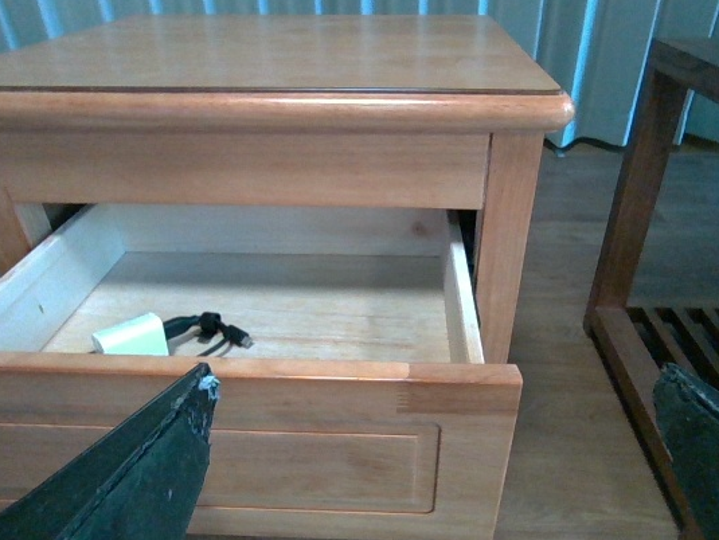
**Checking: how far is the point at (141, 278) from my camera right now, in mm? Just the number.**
537

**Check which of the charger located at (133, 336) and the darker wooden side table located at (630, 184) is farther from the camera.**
darker wooden side table

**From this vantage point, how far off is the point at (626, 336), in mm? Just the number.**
797

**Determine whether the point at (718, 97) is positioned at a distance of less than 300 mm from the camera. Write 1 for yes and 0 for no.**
0

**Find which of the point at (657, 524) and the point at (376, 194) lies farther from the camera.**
point at (657, 524)

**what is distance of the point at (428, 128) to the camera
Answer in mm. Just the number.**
362

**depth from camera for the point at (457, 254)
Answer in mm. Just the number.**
427

